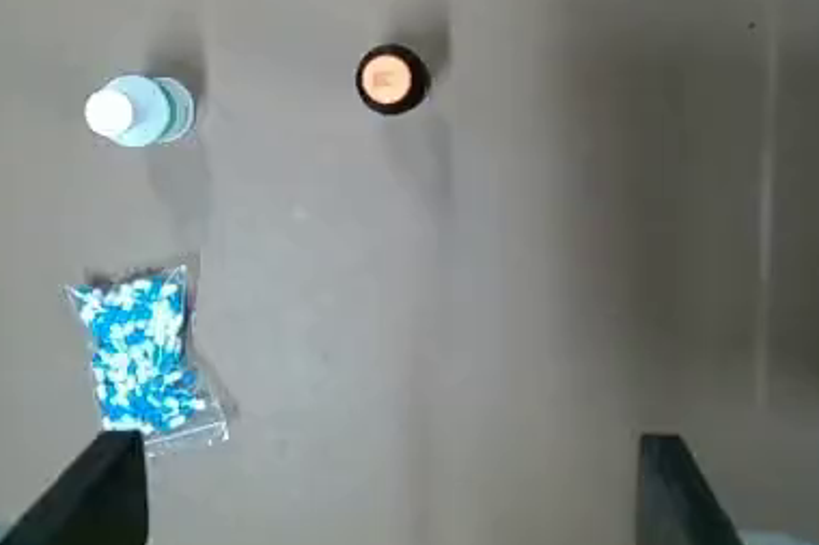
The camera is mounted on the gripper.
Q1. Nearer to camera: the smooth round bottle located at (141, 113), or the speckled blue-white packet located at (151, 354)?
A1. smooth round bottle

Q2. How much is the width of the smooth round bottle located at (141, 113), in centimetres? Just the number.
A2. 4.8

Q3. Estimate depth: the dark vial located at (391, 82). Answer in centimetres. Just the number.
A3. 51.0

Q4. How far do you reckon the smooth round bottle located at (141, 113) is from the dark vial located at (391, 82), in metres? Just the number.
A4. 0.160

